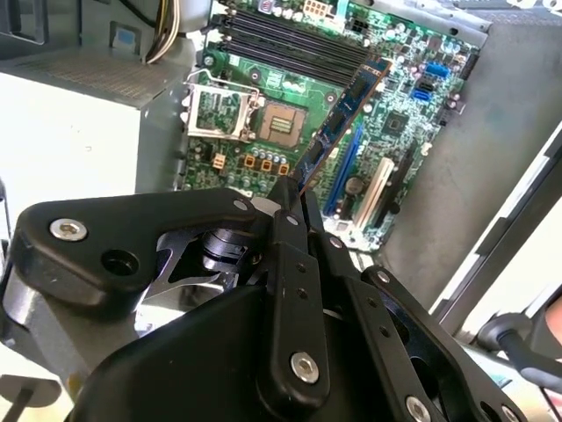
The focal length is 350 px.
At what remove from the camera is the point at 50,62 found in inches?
8.84

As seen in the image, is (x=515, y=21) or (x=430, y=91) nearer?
(x=515, y=21)

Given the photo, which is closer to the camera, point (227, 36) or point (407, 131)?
point (227, 36)

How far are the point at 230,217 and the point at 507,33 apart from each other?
1.037 feet

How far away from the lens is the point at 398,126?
1.146 ft

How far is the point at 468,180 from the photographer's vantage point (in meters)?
0.300

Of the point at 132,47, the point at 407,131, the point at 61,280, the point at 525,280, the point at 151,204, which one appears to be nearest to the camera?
the point at 61,280

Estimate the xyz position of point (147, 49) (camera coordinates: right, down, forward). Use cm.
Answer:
(-12.1, -14.6, 31.3)

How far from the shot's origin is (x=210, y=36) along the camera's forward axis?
0.290 metres

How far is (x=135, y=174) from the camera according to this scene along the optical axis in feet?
0.708

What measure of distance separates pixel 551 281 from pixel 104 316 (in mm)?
601

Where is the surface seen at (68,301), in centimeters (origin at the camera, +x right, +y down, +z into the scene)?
(-4.0, 1.7, 6.5)

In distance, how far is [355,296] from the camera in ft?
0.297

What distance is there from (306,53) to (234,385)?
0.304 m

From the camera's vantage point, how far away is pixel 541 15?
0.704ft

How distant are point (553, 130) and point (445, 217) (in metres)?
0.114

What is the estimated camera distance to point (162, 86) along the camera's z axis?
25.0 centimetres

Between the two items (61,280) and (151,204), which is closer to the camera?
(61,280)

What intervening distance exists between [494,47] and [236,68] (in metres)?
0.229

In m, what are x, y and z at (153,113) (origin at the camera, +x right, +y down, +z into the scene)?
(-0.082, -0.062, 0.224)

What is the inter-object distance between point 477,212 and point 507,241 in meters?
0.051

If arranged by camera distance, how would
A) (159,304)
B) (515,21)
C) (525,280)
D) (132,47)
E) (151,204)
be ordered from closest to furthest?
(151,204) → (159,304) → (515,21) → (132,47) → (525,280)

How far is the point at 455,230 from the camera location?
0.302m
